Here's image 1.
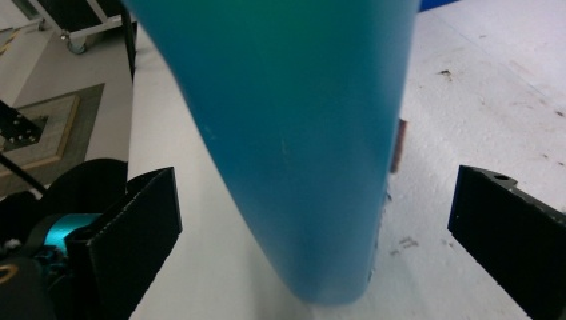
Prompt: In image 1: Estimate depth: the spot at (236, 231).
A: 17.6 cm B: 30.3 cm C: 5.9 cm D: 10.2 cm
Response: A

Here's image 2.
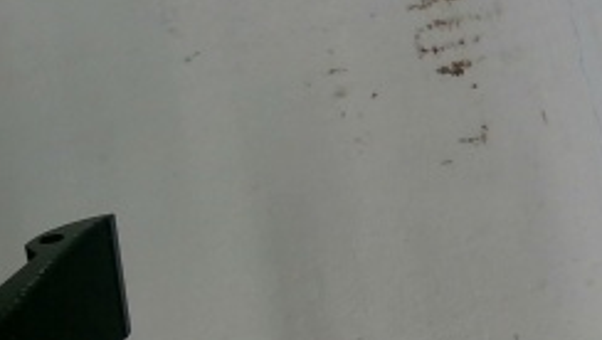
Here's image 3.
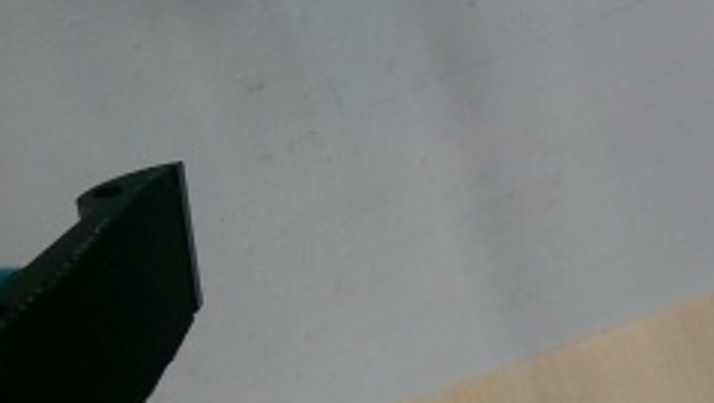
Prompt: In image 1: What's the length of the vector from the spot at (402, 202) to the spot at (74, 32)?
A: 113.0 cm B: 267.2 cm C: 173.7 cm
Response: B

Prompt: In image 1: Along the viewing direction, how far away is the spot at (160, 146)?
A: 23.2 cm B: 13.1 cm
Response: A

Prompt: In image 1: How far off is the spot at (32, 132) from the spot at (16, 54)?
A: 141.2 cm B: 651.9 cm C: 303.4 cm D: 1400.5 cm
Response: A

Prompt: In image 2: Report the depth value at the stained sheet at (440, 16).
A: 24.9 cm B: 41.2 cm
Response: A

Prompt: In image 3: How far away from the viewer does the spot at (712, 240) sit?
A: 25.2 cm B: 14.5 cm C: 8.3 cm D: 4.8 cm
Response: A

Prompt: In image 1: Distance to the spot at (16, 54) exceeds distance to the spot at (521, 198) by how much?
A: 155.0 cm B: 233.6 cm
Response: B

